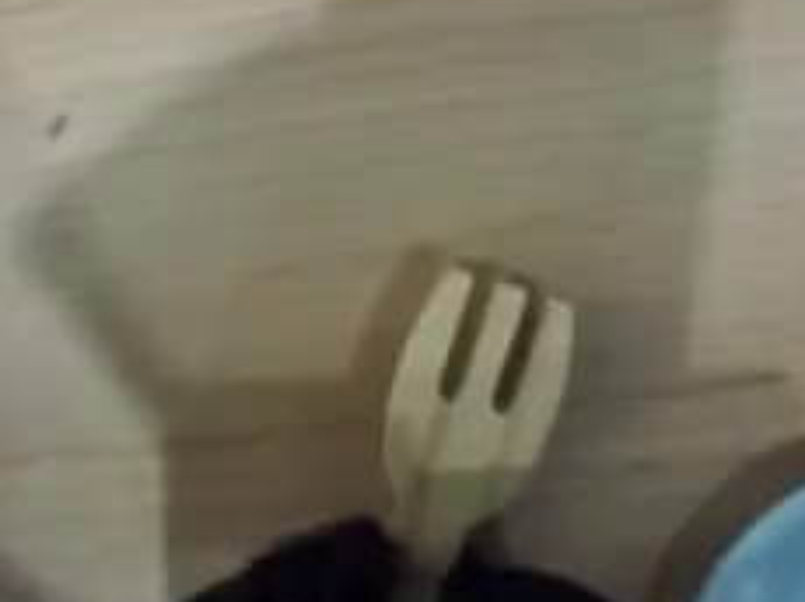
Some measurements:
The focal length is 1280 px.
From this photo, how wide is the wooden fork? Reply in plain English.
Measured across, the wooden fork comes to 2.6 cm.

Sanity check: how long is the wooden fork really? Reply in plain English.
In real life, the wooden fork is about 4.7 cm long.

